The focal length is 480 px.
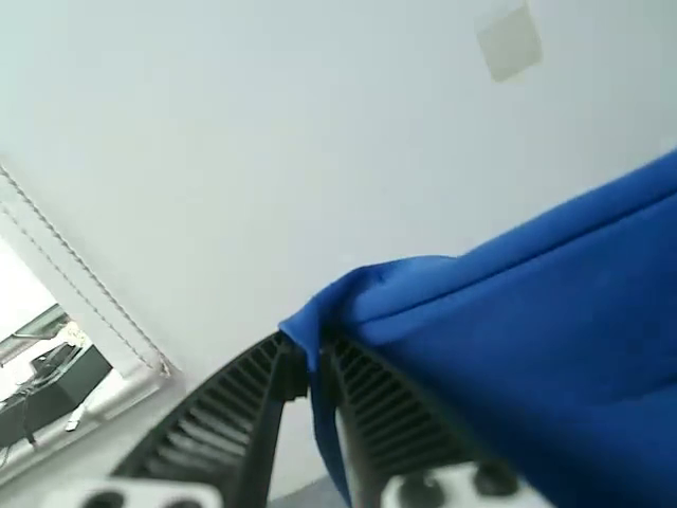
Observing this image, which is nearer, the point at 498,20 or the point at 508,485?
the point at 508,485

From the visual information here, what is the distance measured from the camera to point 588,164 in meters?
0.588

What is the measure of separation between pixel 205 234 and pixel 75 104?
213 millimetres

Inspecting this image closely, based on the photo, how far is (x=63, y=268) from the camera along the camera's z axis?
61.8cm

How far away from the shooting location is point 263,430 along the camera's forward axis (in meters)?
0.095

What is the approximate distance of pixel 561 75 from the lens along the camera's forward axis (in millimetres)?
557

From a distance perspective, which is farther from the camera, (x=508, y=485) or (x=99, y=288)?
(x=99, y=288)

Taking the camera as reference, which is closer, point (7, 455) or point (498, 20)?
point (498, 20)

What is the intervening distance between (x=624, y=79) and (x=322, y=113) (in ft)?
1.160

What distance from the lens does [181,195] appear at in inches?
23.75

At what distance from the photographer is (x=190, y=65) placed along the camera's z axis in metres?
0.556

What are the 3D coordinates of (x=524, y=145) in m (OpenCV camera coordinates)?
(0.229, -0.134, 0.585)

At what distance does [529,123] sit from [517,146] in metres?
0.029

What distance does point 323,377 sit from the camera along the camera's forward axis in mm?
124

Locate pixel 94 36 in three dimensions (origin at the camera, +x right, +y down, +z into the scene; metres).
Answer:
(-0.275, -0.248, 0.544)

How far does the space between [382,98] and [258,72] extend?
0.148m

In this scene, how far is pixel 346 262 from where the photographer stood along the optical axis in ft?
2.057

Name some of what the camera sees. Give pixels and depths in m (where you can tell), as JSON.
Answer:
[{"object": "window blind", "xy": [74, 265]}, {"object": "pale wall", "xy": [264, 138], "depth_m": 0.583}, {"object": "blue shirt", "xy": [529, 339]}, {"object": "small square plate", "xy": [509, 40], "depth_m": 0.546}]
